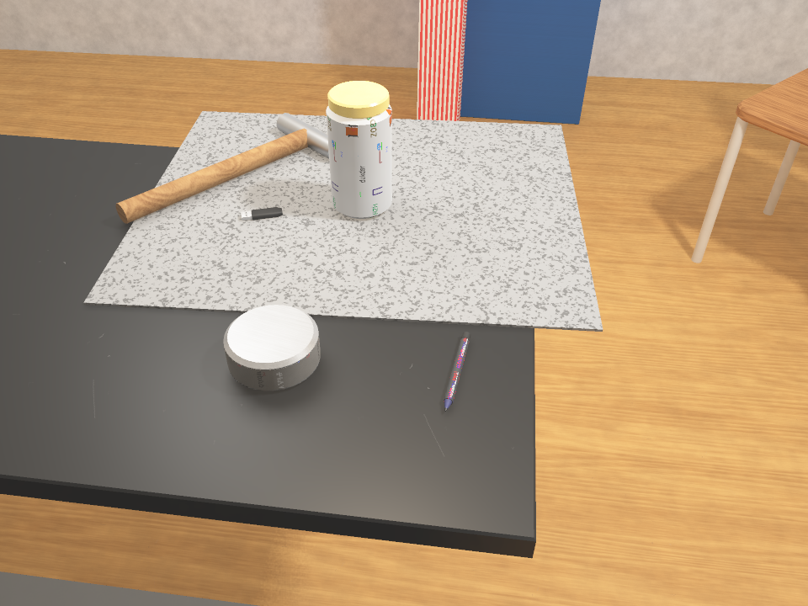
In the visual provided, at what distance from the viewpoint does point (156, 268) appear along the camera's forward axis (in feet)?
2.569

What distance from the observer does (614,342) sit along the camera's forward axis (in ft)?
5.907

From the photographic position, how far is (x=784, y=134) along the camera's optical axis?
1698 mm

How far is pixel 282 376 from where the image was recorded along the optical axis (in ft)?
2.101

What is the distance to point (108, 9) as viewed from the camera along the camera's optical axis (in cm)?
301.8

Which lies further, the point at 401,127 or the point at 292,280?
the point at 401,127

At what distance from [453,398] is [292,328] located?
0.158m

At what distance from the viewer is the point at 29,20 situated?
3.080 meters

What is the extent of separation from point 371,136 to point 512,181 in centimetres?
22.2

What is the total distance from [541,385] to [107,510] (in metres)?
0.954

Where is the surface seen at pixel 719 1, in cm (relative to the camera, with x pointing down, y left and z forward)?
(-114.0, -119.0, 277.6)

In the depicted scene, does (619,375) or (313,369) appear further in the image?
(619,375)

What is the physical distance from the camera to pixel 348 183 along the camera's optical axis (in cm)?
82.3

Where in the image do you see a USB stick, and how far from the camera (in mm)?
(262, 214), 852 mm

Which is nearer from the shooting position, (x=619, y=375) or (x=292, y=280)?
(x=292, y=280)

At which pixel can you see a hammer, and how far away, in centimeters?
(227, 168), 90.3 centimeters

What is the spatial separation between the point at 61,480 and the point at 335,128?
434mm

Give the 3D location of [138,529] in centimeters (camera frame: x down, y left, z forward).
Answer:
(43.0, 50.4, 139.4)

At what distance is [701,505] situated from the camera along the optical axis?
1.446 meters
